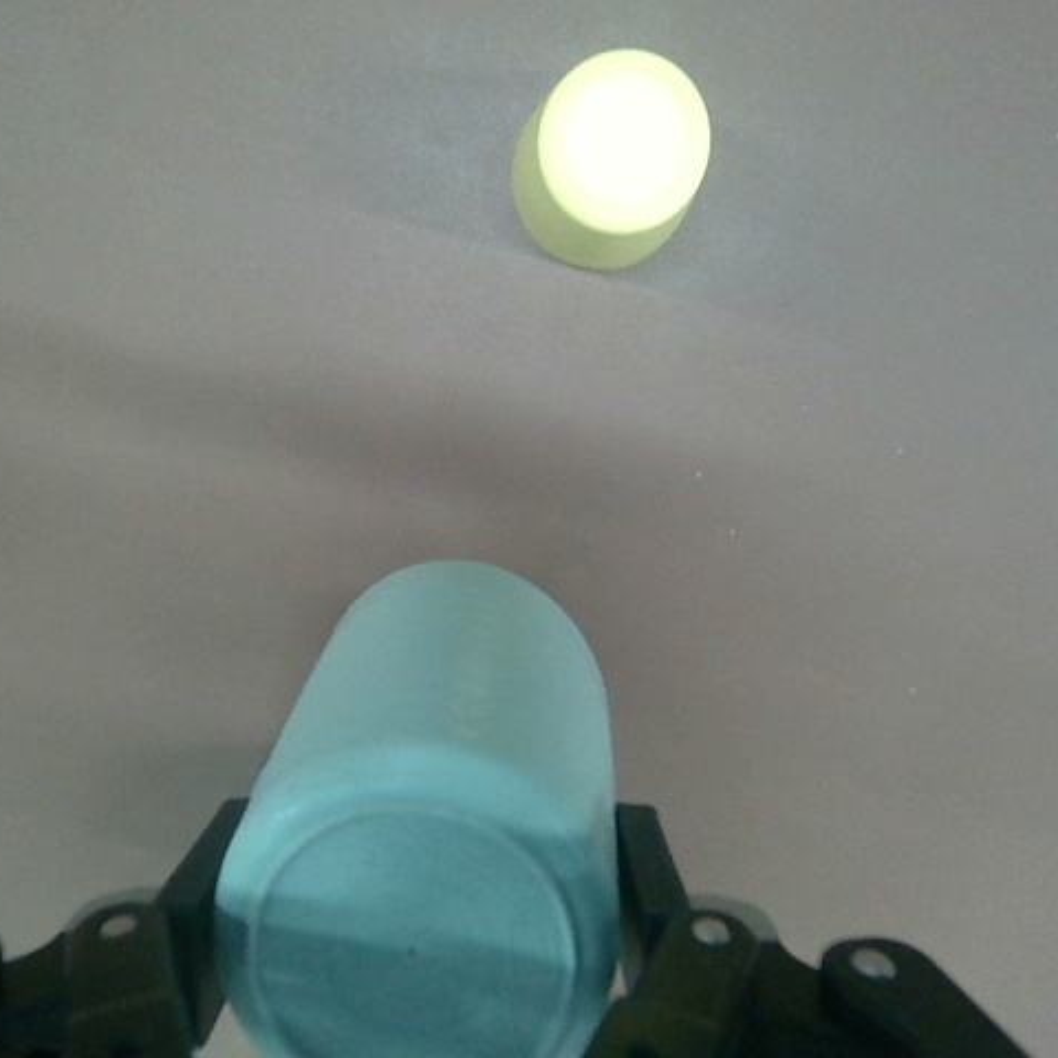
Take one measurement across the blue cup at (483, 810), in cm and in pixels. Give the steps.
True size ~ 5.4 cm
Opposite edges: (247, 810), (611, 810)
Apparent size = 611 - 247 = 364 px
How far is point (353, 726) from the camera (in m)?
0.127
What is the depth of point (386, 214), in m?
0.362
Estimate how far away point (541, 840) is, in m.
0.115
